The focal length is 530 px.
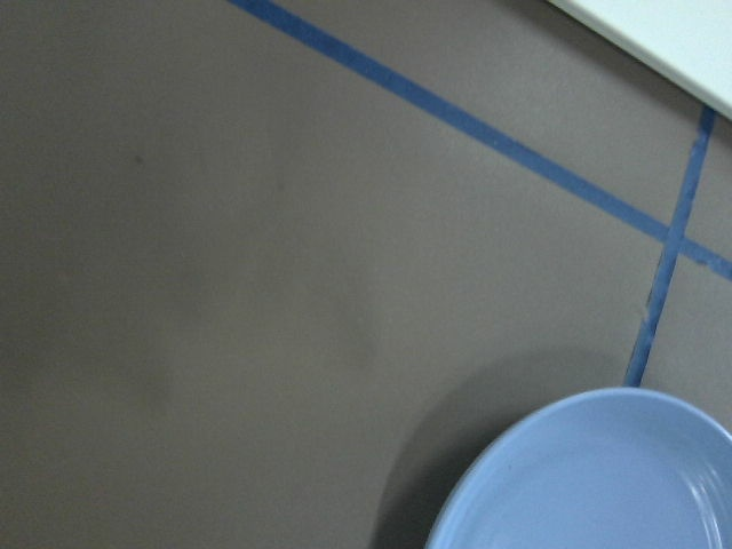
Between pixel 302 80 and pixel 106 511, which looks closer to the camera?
pixel 106 511

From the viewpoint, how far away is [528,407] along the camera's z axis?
0.251 m

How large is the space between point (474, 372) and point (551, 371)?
0.135 ft

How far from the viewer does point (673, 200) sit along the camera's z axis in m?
0.284

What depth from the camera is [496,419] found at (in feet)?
0.806

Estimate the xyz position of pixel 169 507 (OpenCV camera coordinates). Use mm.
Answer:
(-76, 89, 205)

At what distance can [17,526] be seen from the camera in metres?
0.191

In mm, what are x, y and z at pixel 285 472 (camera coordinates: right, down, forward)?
(-33, 80, 218)

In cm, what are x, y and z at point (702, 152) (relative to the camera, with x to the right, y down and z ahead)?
(18.5, -6.9, 29.2)

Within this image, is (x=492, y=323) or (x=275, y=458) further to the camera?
(x=492, y=323)

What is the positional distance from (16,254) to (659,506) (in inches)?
12.19

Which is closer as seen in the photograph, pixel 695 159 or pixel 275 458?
pixel 275 458

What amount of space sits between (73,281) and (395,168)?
0.460ft

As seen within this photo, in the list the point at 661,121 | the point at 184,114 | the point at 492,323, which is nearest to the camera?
the point at 184,114

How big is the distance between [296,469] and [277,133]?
142 millimetres

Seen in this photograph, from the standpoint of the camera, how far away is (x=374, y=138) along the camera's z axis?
0.240 metres

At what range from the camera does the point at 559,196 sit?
26.5 cm

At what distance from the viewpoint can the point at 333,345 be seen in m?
0.228

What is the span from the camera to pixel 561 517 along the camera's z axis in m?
0.248

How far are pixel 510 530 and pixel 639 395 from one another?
84 mm

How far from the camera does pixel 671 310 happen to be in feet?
0.914

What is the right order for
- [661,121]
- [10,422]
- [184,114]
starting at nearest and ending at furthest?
[10,422] → [184,114] → [661,121]

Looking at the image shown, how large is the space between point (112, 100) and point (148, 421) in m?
0.128
